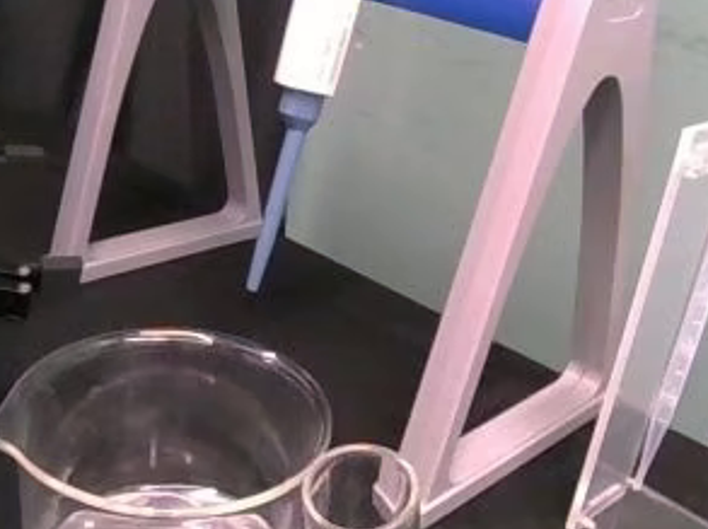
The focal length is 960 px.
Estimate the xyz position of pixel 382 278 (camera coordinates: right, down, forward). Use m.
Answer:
(0.030, 0.016, 1.044)

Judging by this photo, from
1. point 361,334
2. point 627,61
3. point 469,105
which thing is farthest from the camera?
point 469,105

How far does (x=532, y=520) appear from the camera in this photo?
44.7 centimetres

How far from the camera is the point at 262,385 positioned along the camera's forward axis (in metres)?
0.313

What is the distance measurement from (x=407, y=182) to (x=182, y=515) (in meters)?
0.777

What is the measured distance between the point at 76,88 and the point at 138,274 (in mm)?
382

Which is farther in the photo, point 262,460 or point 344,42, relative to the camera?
point 344,42

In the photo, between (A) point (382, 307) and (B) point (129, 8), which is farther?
(A) point (382, 307)

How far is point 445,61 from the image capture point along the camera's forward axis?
0.923 metres

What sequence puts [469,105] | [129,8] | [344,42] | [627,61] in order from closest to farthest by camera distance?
1. [627,61]
2. [344,42]
3. [129,8]
4. [469,105]

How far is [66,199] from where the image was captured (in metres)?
0.583

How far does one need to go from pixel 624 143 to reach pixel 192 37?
0.634 meters

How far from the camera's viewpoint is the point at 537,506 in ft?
1.496

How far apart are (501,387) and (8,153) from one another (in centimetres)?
29.7

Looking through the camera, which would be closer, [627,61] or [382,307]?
[627,61]

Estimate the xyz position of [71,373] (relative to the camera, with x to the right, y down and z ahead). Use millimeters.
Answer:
(-89, 34, 295)

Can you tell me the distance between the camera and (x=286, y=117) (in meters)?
0.443

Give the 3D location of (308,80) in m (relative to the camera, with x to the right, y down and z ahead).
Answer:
(-0.021, -0.083, 0.432)

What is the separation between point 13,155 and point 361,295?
0.834 feet

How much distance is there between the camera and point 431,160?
0.963 metres

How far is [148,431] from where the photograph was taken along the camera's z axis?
1.067 feet

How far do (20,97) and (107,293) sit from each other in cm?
39.9

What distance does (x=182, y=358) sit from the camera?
0.318m
